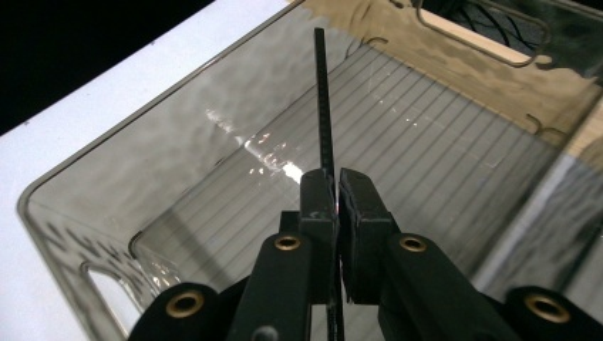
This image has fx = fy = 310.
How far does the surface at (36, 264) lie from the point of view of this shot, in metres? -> Roughly 0.196 metres.
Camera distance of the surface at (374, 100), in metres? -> Roughly 0.234 metres.
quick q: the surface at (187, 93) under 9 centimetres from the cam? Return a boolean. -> False
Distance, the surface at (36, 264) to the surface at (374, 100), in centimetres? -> Roughly 25.5 centimetres.
